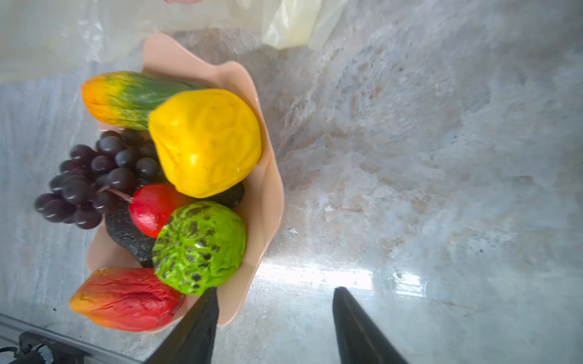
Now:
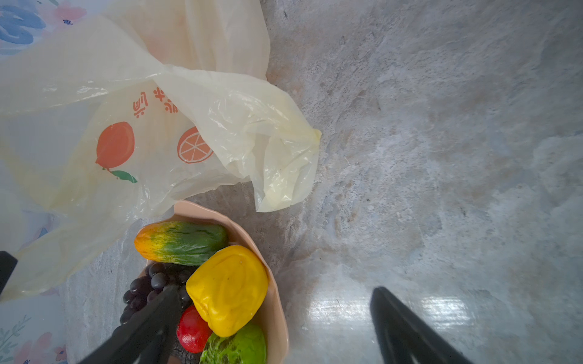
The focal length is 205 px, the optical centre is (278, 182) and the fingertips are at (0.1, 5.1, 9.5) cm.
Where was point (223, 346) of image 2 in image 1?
[193, 213]
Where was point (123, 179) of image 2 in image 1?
out of view
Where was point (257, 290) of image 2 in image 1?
[250, 140]
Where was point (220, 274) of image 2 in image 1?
[202, 100]
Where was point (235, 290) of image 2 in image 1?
[222, 123]
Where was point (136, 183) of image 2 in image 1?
out of view
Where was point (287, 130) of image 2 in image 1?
out of view
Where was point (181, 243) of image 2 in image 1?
[149, 88]
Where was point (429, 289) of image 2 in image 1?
[457, 178]
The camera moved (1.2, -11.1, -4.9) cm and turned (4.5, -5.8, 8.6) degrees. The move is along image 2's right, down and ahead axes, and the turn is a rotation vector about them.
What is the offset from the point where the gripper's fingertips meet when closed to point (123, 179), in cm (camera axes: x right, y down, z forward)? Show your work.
Same point in image 1: out of view, so can't triangulate
Estimated depth ≈ 24.9 cm
Right of the camera = (x - centre x) · depth / focal length = (123 - 278) · 24.9 / 205 = -18.8 cm
Down from the camera = (y - centre y) · depth / focal length = (179 - 182) · 24.9 / 205 = -0.4 cm
From the fingertips = (right, down, depth) - fingertips = (-18.8, -0.4, 24.9) - (0.1, 5.1, 9.5) = (-18.9, -5.5, 15.4) cm
Between the fingers? no
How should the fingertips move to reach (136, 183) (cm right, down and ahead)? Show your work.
Same point in image 1: out of view, so can't triangulate
Estimated depth ≈ 25.2 cm
Right of the camera = (x - centre x) · depth / focal length = (136 - 278) · 25.2 / 205 = -17.5 cm
Down from the camera = (y - centre y) · depth / focal length = (183 - 182) · 25.2 / 205 = 0.1 cm
From the fingertips = (right, down, depth) - fingertips = (-17.5, 0.1, 25.2) - (0.1, 5.1, 9.5) = (-17.6, -5.0, 15.7) cm
Between the fingers? no
